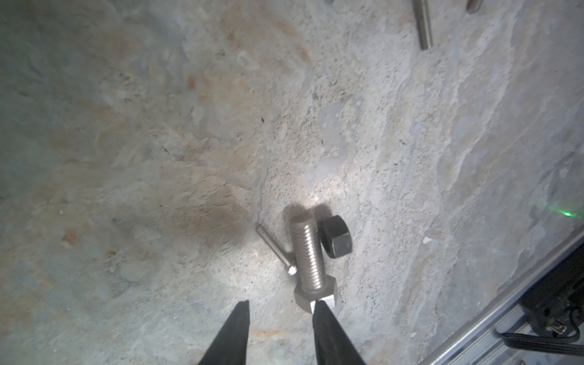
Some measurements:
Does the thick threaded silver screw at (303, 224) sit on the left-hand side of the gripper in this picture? No
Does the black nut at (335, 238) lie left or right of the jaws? right
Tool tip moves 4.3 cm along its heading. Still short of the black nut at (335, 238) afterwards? No
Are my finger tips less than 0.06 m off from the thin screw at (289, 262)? Yes
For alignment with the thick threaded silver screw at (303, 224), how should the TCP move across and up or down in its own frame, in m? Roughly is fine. 0.01 right; 0.02 up
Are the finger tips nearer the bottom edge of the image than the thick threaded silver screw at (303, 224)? Yes
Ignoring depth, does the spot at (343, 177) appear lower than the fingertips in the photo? No
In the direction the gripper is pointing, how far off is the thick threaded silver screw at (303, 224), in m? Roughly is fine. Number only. 0.03
